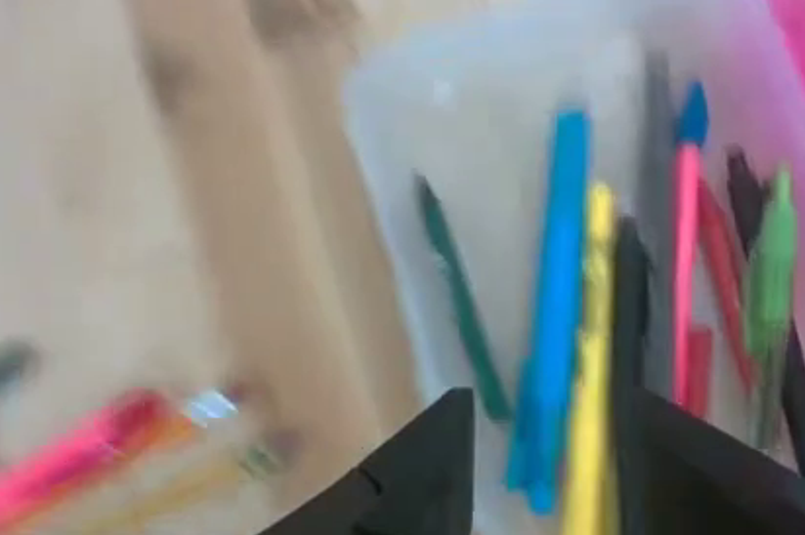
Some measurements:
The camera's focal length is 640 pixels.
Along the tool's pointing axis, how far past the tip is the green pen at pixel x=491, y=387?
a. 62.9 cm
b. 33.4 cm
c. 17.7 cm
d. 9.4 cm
d
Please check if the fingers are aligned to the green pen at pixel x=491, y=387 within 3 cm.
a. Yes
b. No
b
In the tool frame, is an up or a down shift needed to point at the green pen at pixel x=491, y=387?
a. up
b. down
b
